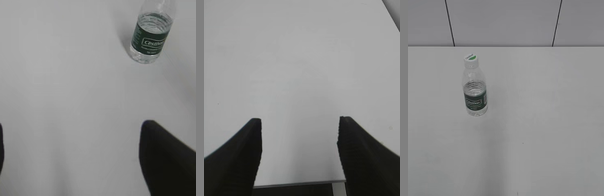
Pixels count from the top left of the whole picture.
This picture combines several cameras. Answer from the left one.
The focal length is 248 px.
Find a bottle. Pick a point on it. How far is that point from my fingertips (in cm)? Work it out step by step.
Where the fingertips would meet: at (71, 139), depth ~ 12.0 cm
Bottle: at (153, 21), depth ~ 42.1 cm
Ahead = object depth - fingertip depth = 42.1 - 12.0 = 30.1 cm
Right of the fingertips ~ 14.5 cm
Down from the fingertips ~ -11.1 cm
Distance = sqrt(ahead**2 + right**2 + down**2) = sqrt(30.1**2 + 14.5**2 + (-11.1)**2) = 35.2 cm
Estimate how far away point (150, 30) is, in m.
0.432
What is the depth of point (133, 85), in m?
0.458
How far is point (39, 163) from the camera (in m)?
0.364
